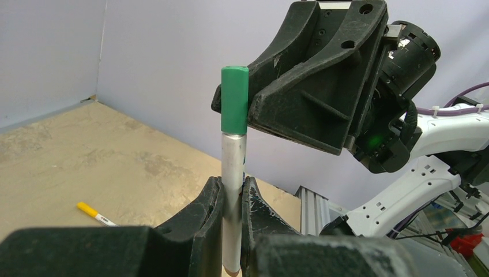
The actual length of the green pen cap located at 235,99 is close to 3.1 cm.
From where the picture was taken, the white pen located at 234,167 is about 12.4 cm away.
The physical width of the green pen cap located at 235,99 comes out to 1.2 cm.
